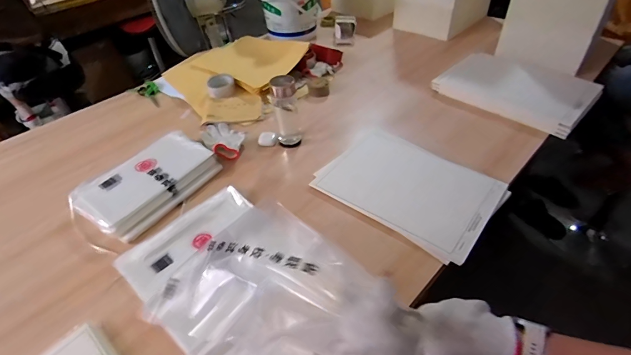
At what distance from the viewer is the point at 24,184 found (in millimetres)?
978

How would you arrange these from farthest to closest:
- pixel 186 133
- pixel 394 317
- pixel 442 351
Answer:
pixel 186 133 → pixel 442 351 → pixel 394 317

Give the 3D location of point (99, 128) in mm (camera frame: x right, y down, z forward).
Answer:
(-703, -158, 1149)

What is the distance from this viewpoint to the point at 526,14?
1.071 meters

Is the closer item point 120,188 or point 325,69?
point 120,188

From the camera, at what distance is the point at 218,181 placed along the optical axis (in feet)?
2.940

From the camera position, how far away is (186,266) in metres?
0.639

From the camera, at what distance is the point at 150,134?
44.38 inches

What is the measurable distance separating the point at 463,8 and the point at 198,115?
1.144m

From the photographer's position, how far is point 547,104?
92.6 centimetres

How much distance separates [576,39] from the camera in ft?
3.410

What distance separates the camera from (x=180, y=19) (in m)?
1.392

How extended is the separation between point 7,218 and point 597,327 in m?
1.933

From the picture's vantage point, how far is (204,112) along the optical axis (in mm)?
1131

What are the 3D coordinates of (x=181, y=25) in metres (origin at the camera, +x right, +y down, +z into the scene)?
(-0.527, -0.600, 1.395)

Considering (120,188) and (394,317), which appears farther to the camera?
(120,188)

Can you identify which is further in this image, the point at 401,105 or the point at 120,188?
the point at 401,105

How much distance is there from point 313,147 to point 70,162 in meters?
0.733

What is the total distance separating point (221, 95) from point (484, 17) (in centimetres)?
115.6

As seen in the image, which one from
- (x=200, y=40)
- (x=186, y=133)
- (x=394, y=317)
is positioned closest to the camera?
(x=394, y=317)

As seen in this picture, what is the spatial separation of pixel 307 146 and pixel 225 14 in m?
2.024

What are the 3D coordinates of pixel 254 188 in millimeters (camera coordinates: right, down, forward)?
(-150, 28, 862)

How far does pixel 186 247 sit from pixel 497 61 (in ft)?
3.348
